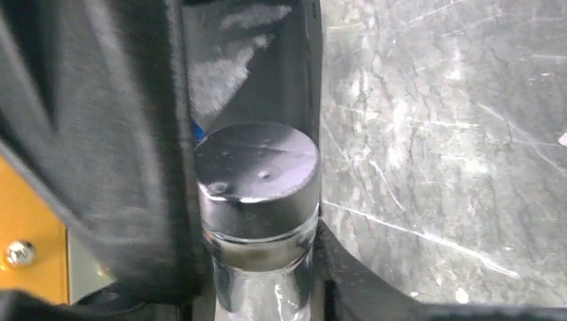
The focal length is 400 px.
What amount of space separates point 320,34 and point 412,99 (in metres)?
0.164

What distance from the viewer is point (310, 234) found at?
0.337ft

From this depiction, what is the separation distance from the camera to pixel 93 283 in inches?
13.49

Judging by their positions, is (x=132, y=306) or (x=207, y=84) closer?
(x=132, y=306)

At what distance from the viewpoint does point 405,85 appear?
0.962 ft

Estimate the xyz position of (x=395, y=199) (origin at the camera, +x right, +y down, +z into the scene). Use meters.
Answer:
(0.077, 0.027, 0.273)

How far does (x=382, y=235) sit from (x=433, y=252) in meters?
0.037

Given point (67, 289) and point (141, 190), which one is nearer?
point (141, 190)

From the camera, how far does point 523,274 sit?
215mm

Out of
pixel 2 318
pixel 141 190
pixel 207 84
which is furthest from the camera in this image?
pixel 207 84

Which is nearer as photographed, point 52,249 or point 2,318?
point 2,318

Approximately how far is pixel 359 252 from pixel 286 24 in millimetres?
189

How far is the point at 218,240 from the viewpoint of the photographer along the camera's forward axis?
0.096 metres

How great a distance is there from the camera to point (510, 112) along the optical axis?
24.3 centimetres

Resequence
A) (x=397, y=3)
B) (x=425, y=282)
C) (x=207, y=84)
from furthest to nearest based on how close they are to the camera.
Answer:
(x=397, y=3) → (x=425, y=282) → (x=207, y=84)

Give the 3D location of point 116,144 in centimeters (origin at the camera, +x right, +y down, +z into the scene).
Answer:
(-2.5, -0.2, 6.0)

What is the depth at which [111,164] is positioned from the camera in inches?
2.44

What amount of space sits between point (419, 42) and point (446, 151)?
0.088 m

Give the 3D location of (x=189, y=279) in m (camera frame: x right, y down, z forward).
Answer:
(-0.017, 0.022, 0.072)

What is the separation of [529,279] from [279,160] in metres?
0.188

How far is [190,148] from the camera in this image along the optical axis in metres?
0.063

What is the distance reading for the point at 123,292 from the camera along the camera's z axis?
7.7cm

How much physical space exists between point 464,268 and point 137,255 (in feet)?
0.718
